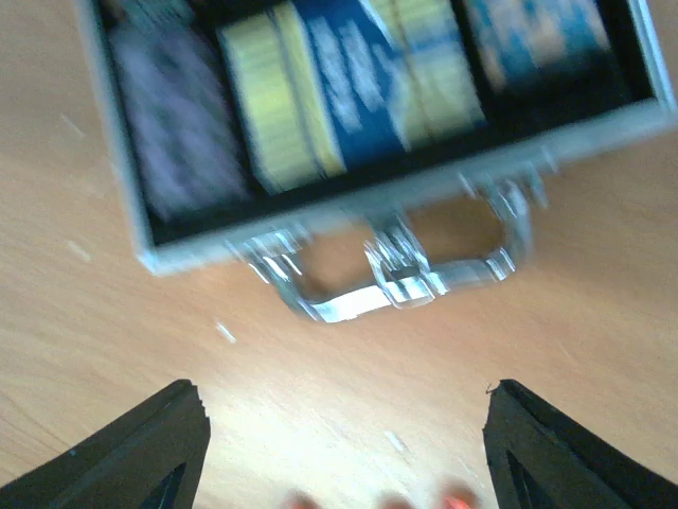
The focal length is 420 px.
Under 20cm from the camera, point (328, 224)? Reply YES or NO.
YES
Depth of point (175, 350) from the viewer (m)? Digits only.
0.207
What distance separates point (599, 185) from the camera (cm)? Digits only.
17.0
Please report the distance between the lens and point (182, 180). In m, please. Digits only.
0.165
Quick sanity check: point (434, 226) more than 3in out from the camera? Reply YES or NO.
YES
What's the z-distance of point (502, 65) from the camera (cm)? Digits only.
15.2
